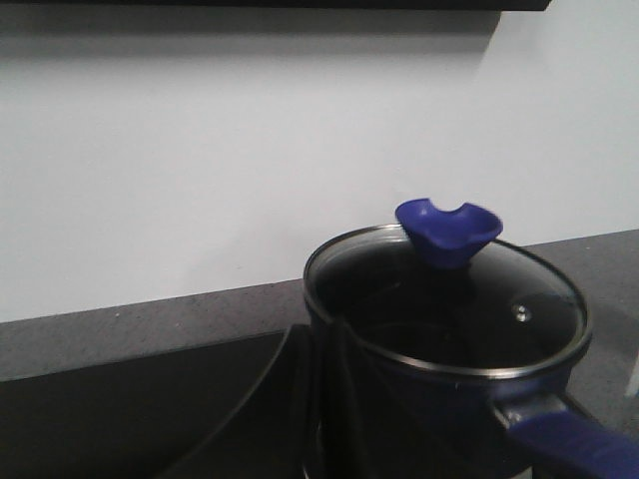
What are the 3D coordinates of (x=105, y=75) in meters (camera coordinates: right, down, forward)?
(-0.186, -0.125, 0.429)

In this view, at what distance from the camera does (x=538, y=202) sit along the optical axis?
2.169 ft

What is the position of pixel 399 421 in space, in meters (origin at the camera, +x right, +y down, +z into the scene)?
(0.012, 0.031, 0.075)

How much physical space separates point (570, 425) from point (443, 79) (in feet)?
1.333

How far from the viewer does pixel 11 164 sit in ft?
1.422

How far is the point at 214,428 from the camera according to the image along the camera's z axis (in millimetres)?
388

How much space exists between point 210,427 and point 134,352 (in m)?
0.122

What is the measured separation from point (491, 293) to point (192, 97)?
1.041 feet

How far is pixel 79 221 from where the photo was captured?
1.556 ft

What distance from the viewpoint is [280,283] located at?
1.891 ft

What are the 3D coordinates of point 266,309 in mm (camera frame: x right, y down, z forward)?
(-58, 97, 530)

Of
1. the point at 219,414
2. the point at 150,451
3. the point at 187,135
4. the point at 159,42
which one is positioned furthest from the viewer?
the point at 187,135

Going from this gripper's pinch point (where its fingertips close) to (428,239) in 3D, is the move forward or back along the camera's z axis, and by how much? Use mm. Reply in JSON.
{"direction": "forward", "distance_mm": 150}

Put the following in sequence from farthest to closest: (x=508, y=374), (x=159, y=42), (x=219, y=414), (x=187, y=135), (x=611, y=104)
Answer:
1. (x=611, y=104)
2. (x=187, y=135)
3. (x=159, y=42)
4. (x=219, y=414)
5. (x=508, y=374)

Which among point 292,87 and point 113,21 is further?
point 292,87

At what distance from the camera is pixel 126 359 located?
0.453m

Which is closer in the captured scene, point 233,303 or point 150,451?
point 150,451

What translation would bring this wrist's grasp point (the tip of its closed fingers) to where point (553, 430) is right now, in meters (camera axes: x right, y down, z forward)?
(0.103, 0.060, 0.102)

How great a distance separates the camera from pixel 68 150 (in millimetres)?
444

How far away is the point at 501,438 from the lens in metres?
0.236

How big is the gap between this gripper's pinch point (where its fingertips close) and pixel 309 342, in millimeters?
19

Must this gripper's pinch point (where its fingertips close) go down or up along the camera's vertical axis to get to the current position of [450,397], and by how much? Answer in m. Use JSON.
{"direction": "down", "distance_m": 0.051}

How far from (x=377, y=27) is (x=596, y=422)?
40.1cm

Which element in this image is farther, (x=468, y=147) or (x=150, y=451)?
(x=468, y=147)

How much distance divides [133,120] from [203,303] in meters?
0.206

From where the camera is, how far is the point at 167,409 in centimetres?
40.4

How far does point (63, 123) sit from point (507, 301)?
387mm
